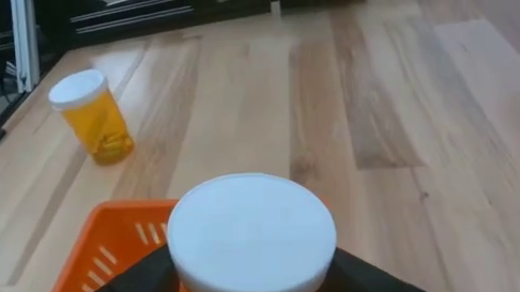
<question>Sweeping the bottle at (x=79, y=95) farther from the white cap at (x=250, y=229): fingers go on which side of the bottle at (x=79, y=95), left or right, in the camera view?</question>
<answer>right</answer>
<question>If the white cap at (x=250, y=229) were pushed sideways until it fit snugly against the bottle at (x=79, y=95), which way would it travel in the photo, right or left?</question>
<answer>left</answer>
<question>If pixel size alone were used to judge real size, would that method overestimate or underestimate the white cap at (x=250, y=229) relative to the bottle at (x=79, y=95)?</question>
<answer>overestimate</answer>
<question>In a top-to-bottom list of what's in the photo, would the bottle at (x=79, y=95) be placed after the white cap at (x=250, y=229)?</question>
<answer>no</answer>
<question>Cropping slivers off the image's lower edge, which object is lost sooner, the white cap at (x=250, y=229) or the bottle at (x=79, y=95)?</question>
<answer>the white cap</answer>
